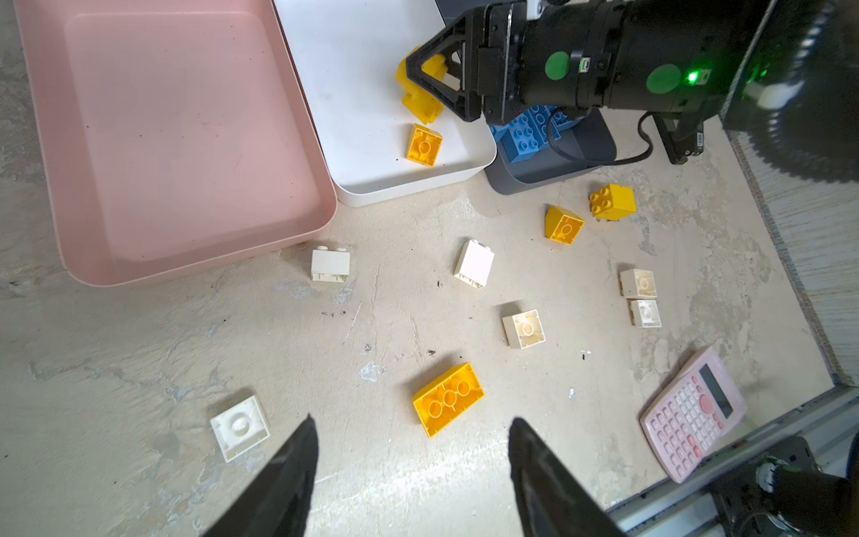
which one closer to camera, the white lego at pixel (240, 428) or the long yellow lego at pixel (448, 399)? The white lego.
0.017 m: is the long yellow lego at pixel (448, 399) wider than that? Yes.
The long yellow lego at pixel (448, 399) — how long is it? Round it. 0.06 m.
